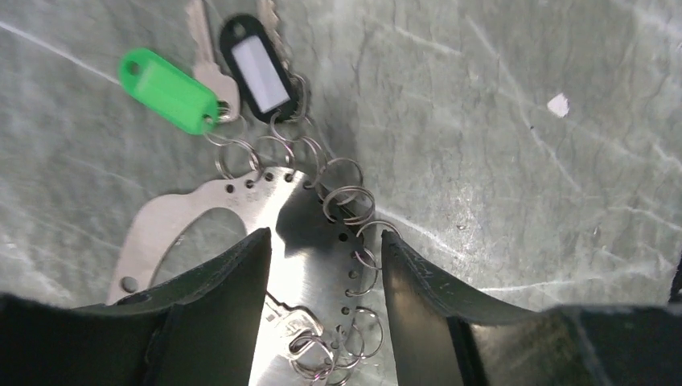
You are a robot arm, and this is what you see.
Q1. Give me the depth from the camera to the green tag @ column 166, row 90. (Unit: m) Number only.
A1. 0.152

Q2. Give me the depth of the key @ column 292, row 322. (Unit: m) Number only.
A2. 0.173

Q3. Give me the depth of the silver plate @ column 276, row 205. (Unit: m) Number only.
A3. 0.161

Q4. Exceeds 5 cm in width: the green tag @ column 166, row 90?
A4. no

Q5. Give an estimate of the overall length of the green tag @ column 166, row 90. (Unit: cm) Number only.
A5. 4.9

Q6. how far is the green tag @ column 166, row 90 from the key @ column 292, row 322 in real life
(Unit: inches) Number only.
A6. 4.8

